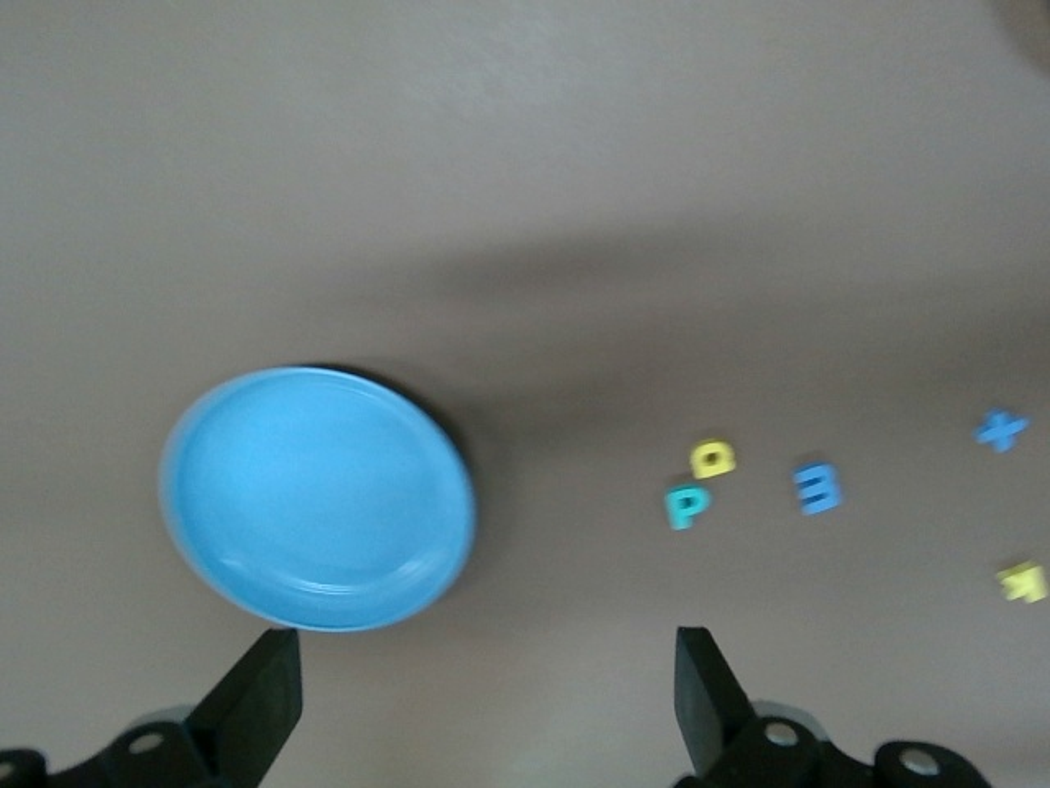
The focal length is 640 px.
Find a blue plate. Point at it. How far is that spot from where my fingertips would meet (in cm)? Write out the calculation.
Where the fingertips would meet: at (490, 641), depth ≈ 16.4 cm
Blue plate: at (319, 496), depth ≈ 43.3 cm
Forward = object depth - fingertip depth = 43.3 - 16.4 = 26.9 cm
Right of the fingertips ≈ -13.4 cm
Down from the fingertips ≈ 0.3 cm
Straight-line distance = √(forward² + right² + down²) = √(26.9² + (-13.4)² + 0.3²) = 30.1 cm
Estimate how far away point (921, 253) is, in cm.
38.3
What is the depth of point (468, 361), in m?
0.41
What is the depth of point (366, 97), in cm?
34.8
